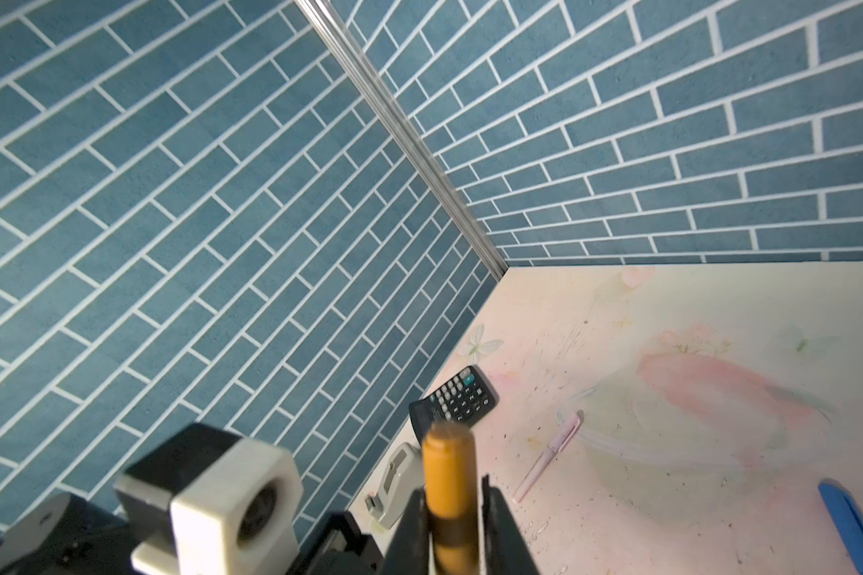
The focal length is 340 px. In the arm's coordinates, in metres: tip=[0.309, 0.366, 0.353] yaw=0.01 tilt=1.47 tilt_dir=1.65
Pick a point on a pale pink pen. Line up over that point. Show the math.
Pale pink pen: pixel (547, 455)
Spot straight below the gripper: below the image
Error right in the image ~ -0.072 m
Error up in the image ~ 0.225 m
Image right, in the arm's axes = (cos(yaw), sin(yaw)) = (cos(0.01), sin(0.01)) = (1.000, 0.010)
Image up, in the arm's axes = (-sin(yaw), cos(yaw)) = (-0.010, 1.000)
Move = error right * image right + error up * image up = -0.072 * (1.000, 0.010) + 0.225 * (-0.010, 1.000) = (-0.074, 0.224) m
New position = tip + move = (0.309, 0.366) + (-0.074, 0.224) = (0.235, 0.590) m
Distance to move = sqrt((-0.074)**2 + 0.224**2) = 0.236 m
Lined up to begin with (within 0.02 m)? 0.236 >= 0.02, so no
